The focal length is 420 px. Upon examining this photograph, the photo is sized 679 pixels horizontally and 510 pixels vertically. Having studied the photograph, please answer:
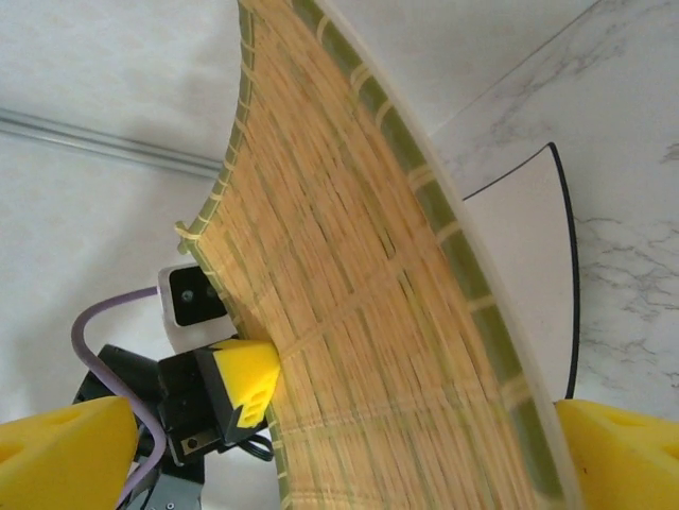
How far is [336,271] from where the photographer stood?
14.6 cm

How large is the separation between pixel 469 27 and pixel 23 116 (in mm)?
683

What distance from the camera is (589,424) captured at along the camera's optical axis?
79 millimetres

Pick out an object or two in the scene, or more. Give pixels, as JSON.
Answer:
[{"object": "plate", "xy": [361, 319]}]

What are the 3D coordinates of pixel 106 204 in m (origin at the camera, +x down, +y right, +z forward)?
(-0.094, -0.404, 0.720)

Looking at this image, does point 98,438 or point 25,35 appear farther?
point 25,35

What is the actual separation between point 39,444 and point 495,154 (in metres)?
0.477

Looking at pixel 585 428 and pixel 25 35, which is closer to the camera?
pixel 585 428

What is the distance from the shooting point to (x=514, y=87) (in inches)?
17.84

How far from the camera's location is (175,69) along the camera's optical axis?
0.511 m

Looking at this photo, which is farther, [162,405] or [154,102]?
[154,102]

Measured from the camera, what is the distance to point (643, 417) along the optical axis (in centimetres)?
8.0

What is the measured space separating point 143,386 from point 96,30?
15.41 inches

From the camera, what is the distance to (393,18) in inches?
15.91

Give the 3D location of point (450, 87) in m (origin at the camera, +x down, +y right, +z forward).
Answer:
(-0.205, 0.133, 0.499)

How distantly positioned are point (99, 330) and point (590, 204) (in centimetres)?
71.4

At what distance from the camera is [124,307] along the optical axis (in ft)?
2.316

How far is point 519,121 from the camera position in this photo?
435 mm
